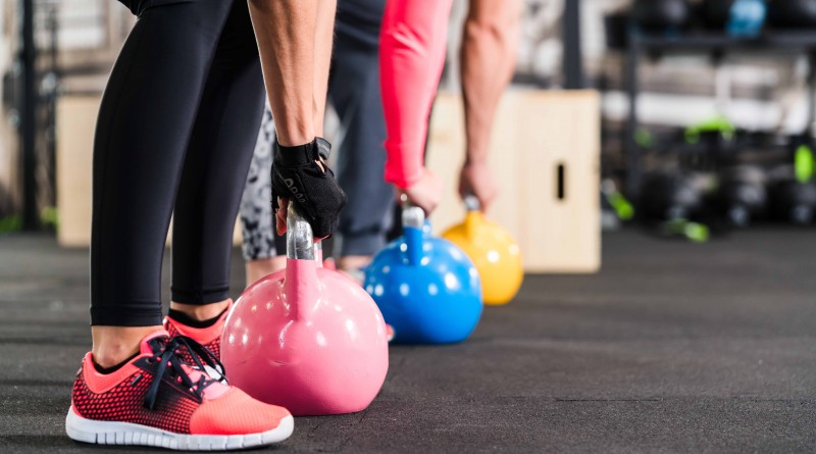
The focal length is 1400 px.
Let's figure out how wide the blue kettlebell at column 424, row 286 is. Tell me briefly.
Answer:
It measures about 0.18 m.
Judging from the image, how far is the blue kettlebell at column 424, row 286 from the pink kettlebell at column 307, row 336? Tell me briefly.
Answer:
It comes to 0.56 m.
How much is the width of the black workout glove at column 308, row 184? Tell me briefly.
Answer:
About 0.09 m.
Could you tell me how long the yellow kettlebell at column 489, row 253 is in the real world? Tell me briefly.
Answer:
Around 0.23 m, longest side.
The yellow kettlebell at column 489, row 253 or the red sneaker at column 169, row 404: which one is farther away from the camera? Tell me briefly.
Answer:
The farther one is the yellow kettlebell.
